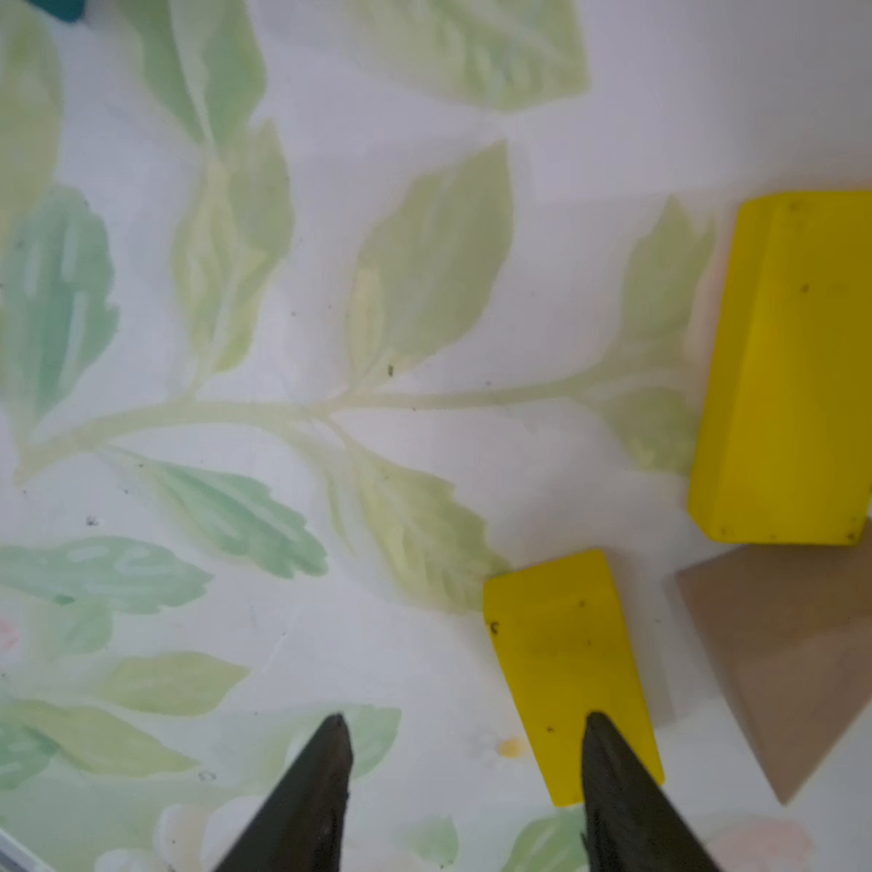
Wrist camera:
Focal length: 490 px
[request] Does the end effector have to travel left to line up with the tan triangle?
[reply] no
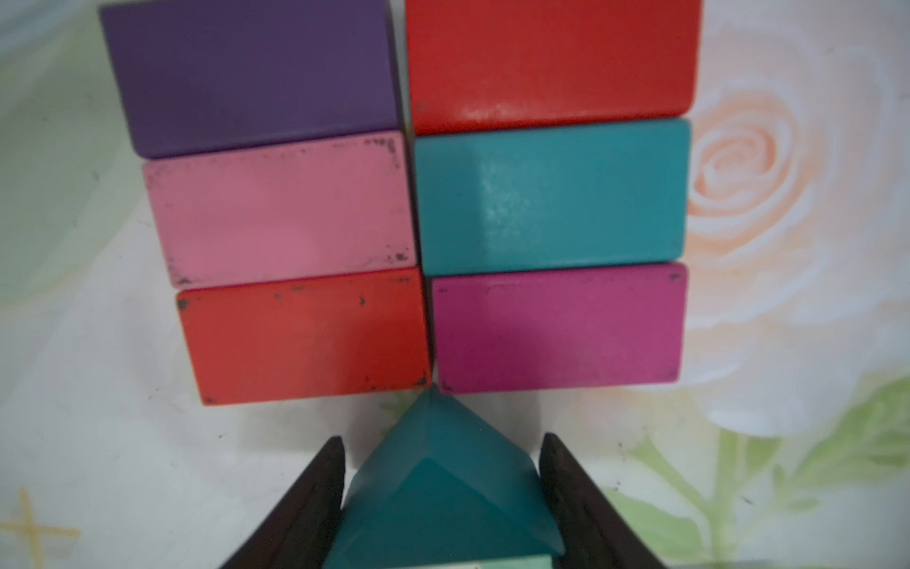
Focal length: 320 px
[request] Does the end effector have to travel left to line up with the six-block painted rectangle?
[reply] yes
